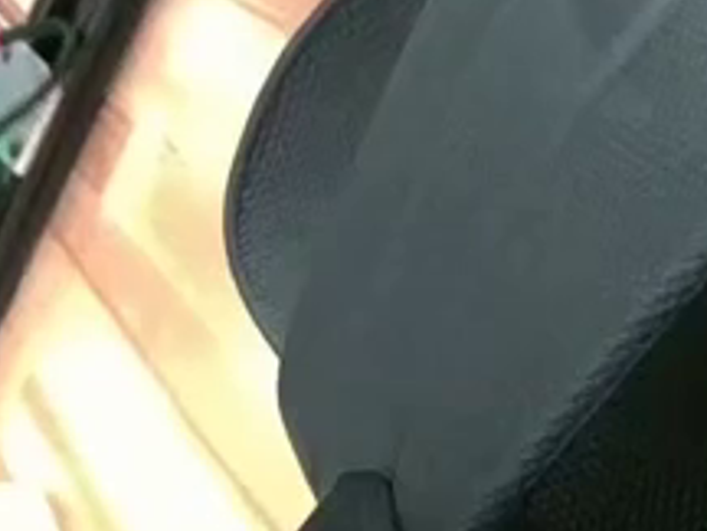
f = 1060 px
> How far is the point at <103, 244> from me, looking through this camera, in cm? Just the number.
48
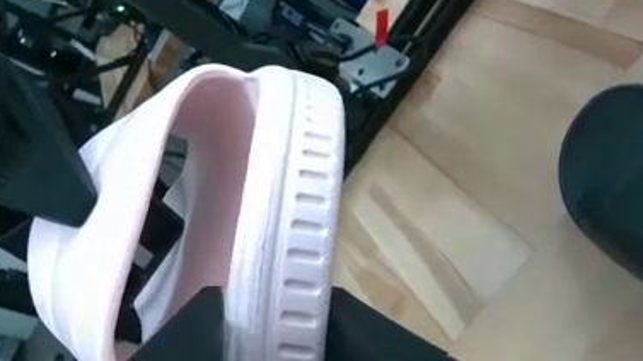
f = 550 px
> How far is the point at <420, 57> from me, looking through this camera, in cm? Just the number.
63
